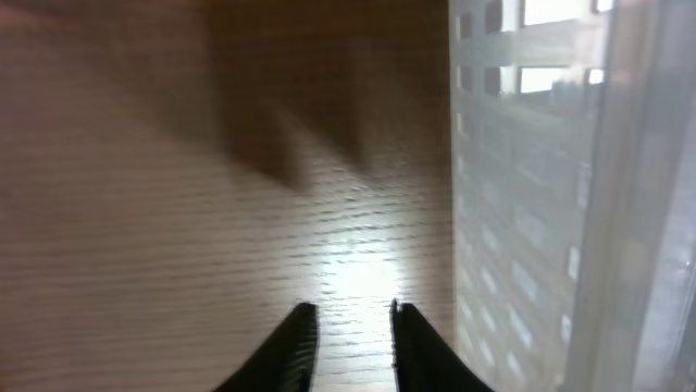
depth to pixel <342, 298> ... 0.142 m
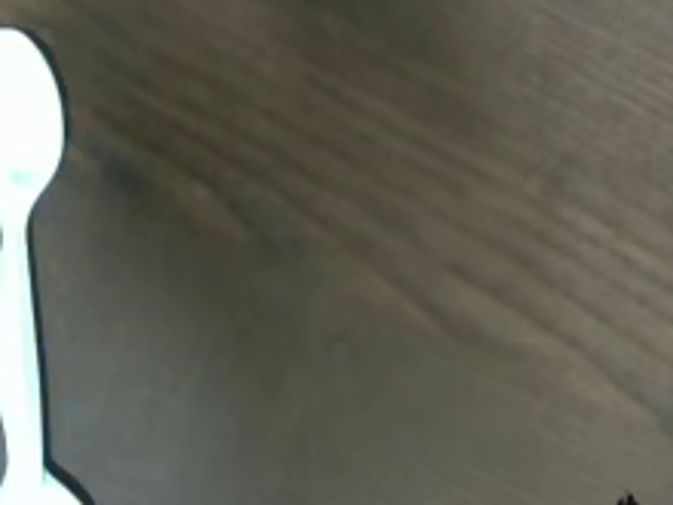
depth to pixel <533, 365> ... 0.378 m
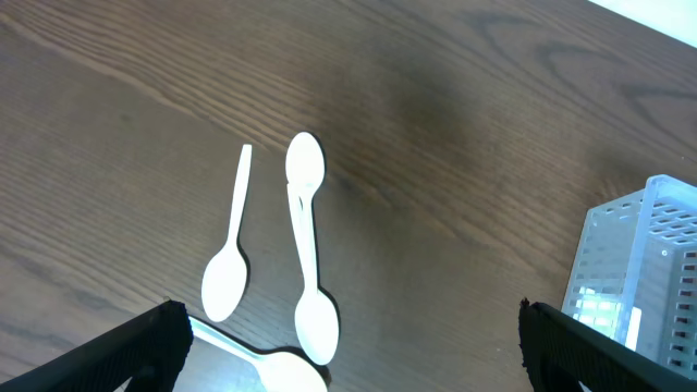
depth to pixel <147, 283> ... 0.322 m
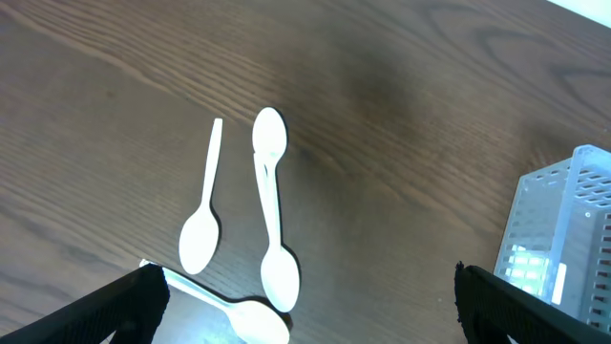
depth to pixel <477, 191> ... 0.361 m
